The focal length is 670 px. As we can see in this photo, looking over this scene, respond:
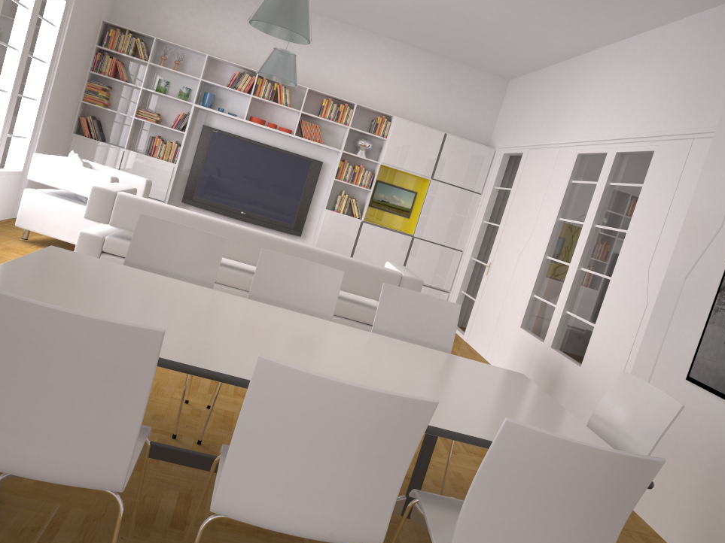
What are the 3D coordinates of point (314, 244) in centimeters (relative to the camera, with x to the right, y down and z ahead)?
(-65, -37, 901)

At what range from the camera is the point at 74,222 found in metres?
6.18

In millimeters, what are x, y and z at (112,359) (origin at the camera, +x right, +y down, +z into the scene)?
(-595, 210, 1596)

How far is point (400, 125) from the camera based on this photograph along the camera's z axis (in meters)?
8.89

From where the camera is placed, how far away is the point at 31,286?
2.33 meters

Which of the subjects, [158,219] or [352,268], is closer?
[158,219]

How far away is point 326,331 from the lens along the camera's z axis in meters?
3.06

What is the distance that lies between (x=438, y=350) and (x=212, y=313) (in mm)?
1221

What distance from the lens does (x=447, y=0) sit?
674 cm

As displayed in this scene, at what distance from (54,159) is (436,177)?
4843 mm

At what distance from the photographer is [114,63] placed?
8347 millimetres

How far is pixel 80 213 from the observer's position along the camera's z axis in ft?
20.2

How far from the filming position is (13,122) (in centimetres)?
659

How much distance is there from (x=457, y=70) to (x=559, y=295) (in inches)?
171

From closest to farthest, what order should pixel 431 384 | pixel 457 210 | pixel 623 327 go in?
pixel 431 384 → pixel 623 327 → pixel 457 210

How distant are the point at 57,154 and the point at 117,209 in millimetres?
3807

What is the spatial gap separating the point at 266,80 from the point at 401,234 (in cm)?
271

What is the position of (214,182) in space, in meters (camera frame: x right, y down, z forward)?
(-1.99, -1.19, 8.90)

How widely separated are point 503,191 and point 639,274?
4.11m

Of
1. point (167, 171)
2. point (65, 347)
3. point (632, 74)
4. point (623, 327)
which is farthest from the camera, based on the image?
point (167, 171)

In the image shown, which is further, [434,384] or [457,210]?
[457,210]

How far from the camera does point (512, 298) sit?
23.7 feet

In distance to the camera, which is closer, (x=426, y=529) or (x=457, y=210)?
(x=426, y=529)
